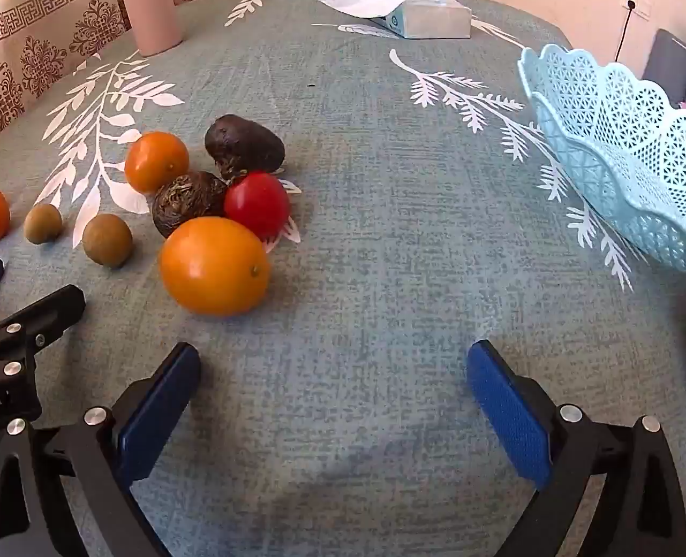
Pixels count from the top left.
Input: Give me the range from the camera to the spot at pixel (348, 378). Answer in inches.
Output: 4 in.
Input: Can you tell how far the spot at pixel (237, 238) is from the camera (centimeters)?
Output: 11 cm.
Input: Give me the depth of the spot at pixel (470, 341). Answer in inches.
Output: 5 in.
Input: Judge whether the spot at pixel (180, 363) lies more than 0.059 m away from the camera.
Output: Yes.
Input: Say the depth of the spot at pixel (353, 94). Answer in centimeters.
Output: 21 cm.
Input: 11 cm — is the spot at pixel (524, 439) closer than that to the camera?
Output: Yes.
